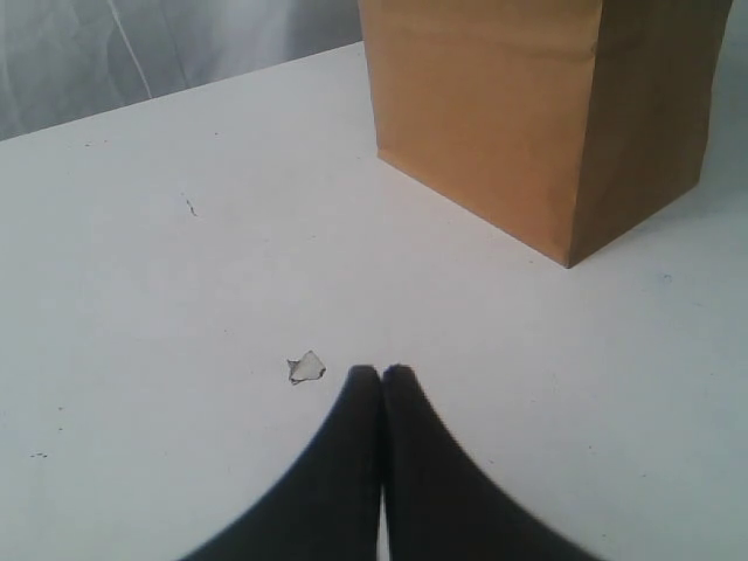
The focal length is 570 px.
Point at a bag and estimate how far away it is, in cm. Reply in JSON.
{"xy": [554, 116], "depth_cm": 31.2}
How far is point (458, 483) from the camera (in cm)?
7.5
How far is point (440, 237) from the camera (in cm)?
40.5
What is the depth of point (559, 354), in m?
0.309
